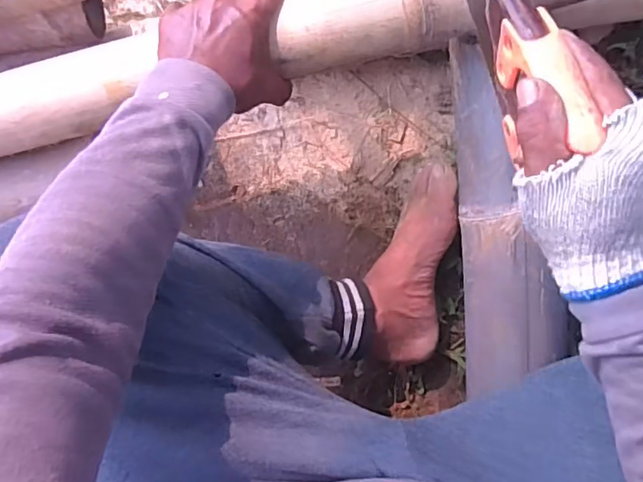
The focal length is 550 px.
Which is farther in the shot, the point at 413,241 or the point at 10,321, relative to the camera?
the point at 413,241

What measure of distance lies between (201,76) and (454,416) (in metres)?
0.345

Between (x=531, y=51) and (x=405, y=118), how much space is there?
0.333m

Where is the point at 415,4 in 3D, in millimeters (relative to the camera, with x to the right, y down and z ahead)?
(79, -199, 443)

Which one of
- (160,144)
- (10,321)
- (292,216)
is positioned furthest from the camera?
(292,216)

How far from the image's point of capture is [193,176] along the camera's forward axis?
1.247 feet

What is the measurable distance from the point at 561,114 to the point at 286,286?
293 mm

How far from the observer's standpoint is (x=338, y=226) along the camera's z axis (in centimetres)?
65.8

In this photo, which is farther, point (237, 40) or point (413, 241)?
point (413, 241)

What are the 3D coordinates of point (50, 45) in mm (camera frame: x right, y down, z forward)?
(-293, -212, 570)

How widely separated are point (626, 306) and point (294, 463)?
0.239m

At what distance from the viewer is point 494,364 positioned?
0.536 m

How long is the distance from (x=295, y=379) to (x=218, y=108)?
0.222m

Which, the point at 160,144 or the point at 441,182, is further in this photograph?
the point at 441,182

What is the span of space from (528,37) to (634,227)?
13.2 cm

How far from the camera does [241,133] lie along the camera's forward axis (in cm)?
67.0

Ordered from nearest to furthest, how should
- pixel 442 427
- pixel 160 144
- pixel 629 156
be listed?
1. pixel 629 156
2. pixel 160 144
3. pixel 442 427

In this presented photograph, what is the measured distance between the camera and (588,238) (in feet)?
1.031

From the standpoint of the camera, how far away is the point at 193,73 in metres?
0.393

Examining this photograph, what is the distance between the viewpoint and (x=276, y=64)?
463mm

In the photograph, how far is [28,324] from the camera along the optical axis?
0.268 meters

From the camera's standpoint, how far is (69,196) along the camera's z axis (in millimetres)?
316

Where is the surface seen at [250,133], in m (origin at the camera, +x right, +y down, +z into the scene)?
(-0.088, -0.135, 0.669)
